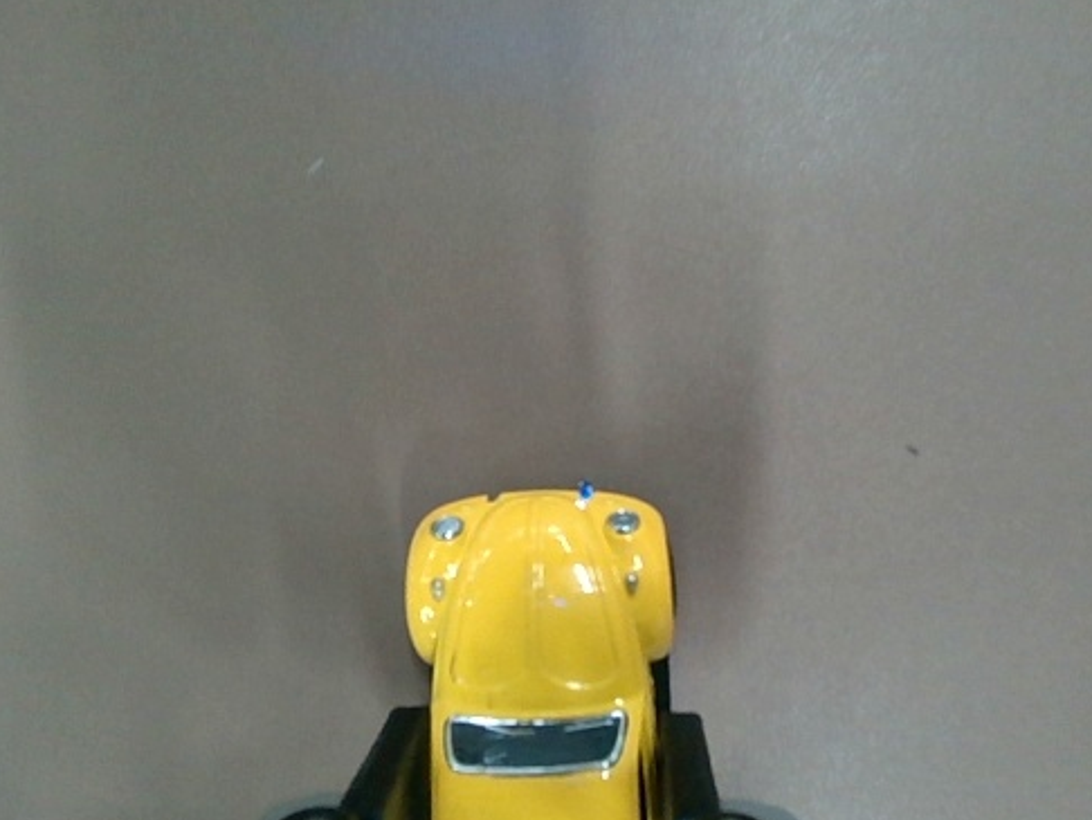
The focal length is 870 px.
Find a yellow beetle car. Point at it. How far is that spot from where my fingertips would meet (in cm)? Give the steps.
Where the fingertips would meet: pixel (550, 760), depth ≈ 16.4 cm
Yellow beetle car: pixel (540, 591), depth ≈ 14.0 cm
Ahead = object depth − fingertip depth = 14.0 − 16.4 = -2.4 cm
Right of the fingertips ≈ 0.0 cm
Down from the fingertips ≈ -3.6 cm
Total distance = √(ahead² + right² + down²) = √((-2.4)² + 0.0² + (-3.6)²) = 4.3 cm
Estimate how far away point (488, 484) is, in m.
0.168
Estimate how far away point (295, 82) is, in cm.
16.1
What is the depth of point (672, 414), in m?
0.166
